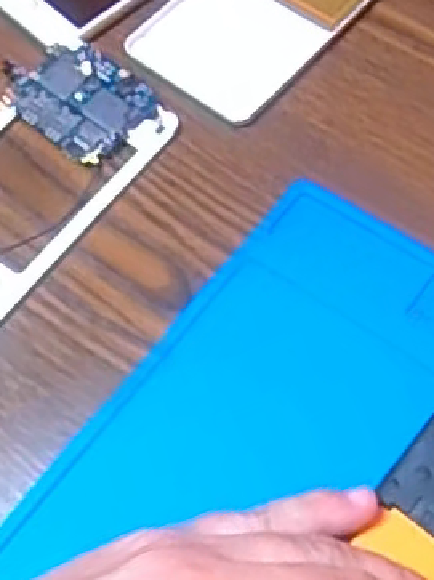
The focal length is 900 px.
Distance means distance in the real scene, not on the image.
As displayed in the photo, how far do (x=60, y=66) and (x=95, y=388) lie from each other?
14.8 centimetres

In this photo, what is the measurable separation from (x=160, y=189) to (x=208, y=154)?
0.026m

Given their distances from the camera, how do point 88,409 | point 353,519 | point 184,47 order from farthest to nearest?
point 184,47 > point 88,409 > point 353,519

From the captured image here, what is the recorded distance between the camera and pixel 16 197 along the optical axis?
38.5 centimetres

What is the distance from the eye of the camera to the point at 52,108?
1.284 ft

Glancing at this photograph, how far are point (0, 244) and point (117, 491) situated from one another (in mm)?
113

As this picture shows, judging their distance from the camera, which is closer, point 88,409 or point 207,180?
point 88,409

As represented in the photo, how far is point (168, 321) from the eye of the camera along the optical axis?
0.344 meters

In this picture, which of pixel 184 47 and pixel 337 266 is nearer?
pixel 337 266

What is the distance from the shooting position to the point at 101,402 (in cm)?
33.5

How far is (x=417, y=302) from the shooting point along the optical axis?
1.119 feet

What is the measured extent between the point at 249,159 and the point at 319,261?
0.059m

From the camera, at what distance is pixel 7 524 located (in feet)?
1.041

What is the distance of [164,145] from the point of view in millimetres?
386

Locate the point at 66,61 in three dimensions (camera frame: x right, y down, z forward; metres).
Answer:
(-0.065, -0.100, 0.400)

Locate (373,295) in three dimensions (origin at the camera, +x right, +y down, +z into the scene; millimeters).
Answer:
(60, 2, 343)

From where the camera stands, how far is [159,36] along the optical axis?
0.415m

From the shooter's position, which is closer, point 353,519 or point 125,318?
point 353,519

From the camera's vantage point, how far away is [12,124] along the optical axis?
397 millimetres

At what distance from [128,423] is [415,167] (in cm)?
15.7

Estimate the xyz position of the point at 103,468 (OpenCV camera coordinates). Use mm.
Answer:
(-39, 63, 325)

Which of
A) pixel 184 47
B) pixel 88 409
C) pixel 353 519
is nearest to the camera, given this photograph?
pixel 353 519

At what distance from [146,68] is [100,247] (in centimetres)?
9.2
